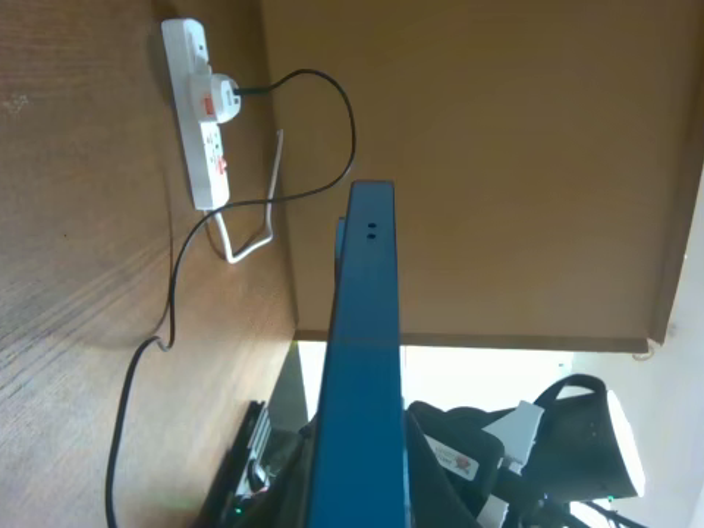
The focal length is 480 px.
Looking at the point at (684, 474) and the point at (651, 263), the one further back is the point at (684, 474).
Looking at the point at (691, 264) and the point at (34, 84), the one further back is the point at (691, 264).
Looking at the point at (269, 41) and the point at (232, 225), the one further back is the point at (269, 41).
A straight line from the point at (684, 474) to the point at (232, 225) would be 328.9 centimeters long.
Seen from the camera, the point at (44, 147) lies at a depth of 33.8 centimeters.
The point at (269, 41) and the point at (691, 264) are 239.9 centimeters apart.
